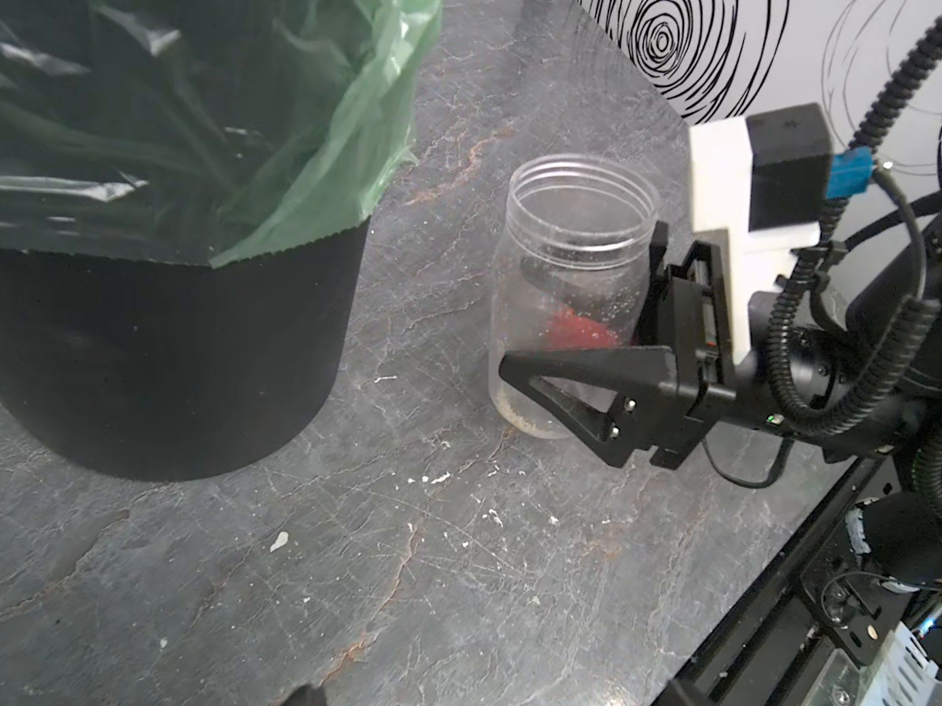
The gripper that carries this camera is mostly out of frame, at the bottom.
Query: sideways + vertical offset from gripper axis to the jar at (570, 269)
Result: right: 35 mm, up: 36 mm
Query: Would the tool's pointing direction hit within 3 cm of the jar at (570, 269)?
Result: no
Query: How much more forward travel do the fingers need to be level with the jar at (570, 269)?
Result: 168 mm
